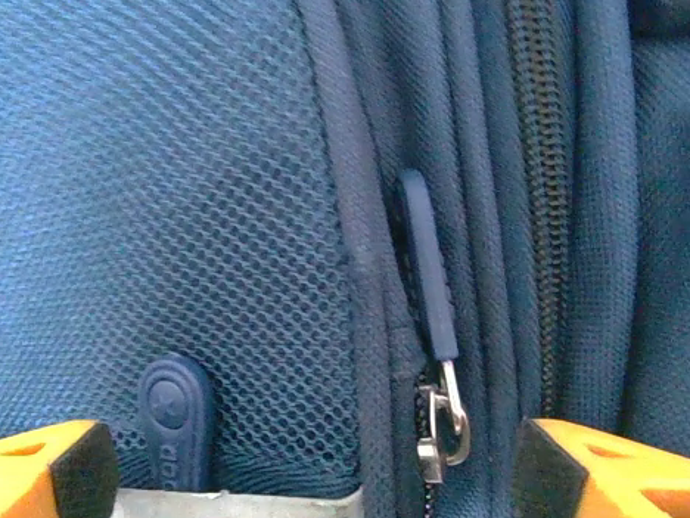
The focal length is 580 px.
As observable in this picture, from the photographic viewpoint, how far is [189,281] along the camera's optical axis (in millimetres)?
94

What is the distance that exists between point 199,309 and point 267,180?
24 mm

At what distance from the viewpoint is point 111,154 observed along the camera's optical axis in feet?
0.313

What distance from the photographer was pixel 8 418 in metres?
0.109

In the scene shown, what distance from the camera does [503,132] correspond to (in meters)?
0.099

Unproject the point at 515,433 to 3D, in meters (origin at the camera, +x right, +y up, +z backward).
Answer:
(0.030, -0.031, -0.105)

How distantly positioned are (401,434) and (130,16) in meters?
0.080

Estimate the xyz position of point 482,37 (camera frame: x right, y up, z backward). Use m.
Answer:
(0.023, 0.037, -0.096)

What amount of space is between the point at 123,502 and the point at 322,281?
5.5 centimetres

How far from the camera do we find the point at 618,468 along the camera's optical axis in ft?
0.251

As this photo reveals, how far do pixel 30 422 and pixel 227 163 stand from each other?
6.5cm

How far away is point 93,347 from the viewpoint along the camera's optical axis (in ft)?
0.332

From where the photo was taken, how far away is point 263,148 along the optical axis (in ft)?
0.286

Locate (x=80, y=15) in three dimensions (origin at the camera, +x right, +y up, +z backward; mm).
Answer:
(-45, 41, -93)

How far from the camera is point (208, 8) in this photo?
0.087m

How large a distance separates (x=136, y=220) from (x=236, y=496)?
0.049 m

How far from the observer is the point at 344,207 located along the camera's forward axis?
86 millimetres

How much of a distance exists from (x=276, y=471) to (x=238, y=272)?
0.106 feet
